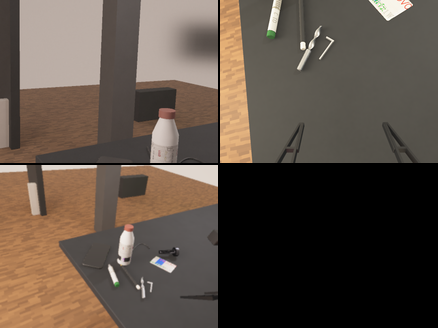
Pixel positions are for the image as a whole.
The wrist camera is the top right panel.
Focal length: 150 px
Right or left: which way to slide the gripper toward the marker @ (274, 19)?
left
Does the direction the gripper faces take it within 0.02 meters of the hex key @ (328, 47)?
no
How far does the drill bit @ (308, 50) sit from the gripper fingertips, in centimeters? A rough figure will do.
16 centimeters
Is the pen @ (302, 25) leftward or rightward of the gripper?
left
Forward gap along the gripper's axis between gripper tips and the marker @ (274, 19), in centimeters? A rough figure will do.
19 centimeters
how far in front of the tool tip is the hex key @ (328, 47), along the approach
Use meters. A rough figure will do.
0.15 meters
